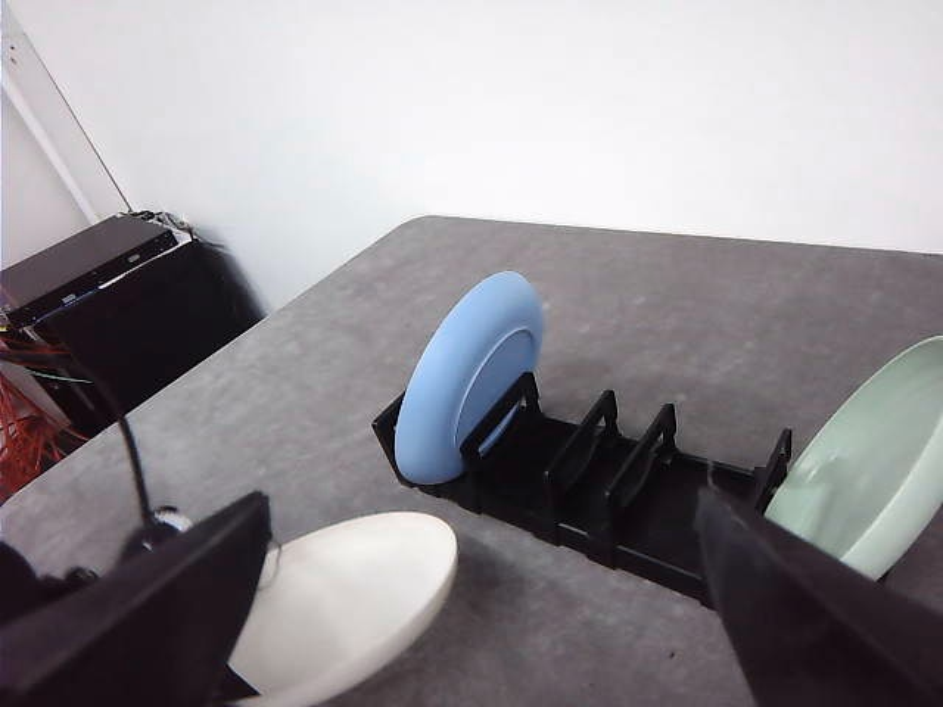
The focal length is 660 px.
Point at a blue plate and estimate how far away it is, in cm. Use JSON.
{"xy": [464, 377], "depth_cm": 50.2}
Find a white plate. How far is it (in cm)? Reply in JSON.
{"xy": [346, 604], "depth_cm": 42.6}
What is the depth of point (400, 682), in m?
0.475
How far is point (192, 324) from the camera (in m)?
1.791
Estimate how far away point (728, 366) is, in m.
0.646
